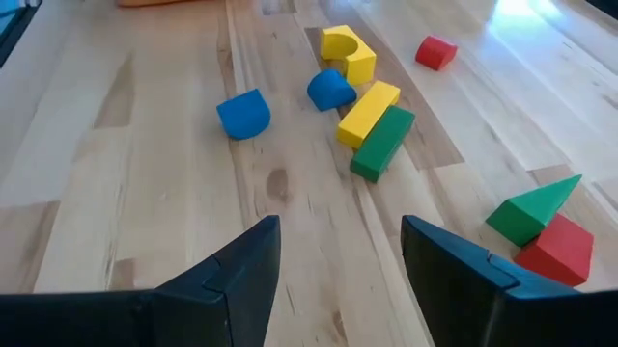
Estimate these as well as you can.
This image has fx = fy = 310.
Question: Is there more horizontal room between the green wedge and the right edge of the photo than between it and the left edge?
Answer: no

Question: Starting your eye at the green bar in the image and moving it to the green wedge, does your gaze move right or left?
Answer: right

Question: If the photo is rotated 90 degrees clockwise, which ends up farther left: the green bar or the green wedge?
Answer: the green wedge

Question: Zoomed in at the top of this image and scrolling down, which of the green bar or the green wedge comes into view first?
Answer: the green bar

